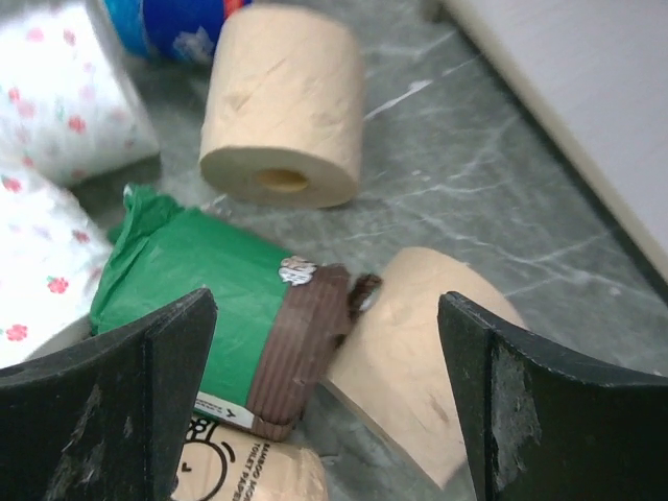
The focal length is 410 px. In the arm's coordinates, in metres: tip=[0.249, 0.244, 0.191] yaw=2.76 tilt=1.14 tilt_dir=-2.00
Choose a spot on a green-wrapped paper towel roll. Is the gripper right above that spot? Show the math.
Green-wrapped paper towel roll: at (284, 315)
Going straight down, the gripper lands at: (320, 314)
Gap right in the picture ~ -0.020 m
Gap up in the picture ~ -0.002 m
Picture right, in the arm's axes = (cos(yaw), sin(yaw)) = (cos(2.76), sin(2.76)) = (-0.928, 0.372)
Picture up, in the arm's axes = (-sin(yaw), cos(yaw)) = (-0.372, -0.928)
Move = gap right * picture right + gap up * picture up = -0.020 * (-0.928, 0.372) + (-0.002) * (-0.372, -0.928) = (0.019, -0.006) m
Goal = tip + move = (0.249, 0.244) + (0.019, -0.006) = (0.268, 0.238) m
Length of the move = sqrt(0.019**2 + (-0.006)**2) = 0.01992 m
Lined up (within 0.02 m)? 0.01992 < 0.02, so yes
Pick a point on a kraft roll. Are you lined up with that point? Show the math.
Kraft roll: at (282, 129)
Going straight down, the gripper lands at: (320, 314)
Gap right in the picture ~ -0.026 m
Gap up in the picture ~ 0.113 m
Picture right, in the arm's axes = (cos(yaw), sin(yaw)) = (cos(2.76), sin(2.76)) = (-0.928, 0.372)
Picture up, in the arm's axes = (-sin(yaw), cos(yaw)) = (-0.372, -0.928)
Move = gap right * picture right + gap up * picture up = -0.026 * (-0.928, 0.372) + 0.113 * (-0.372, -0.928) = (-0.018, -0.115) m
Goal = tip + move = (0.249, 0.244) + (-0.018, -0.115) = (0.231, 0.129) m
Length of the move = sqrt((-0.018)**2 + (-0.115)**2) = 0.116 m
Lined up (within 0.02 m)? 0.116 >= 0.02, so no
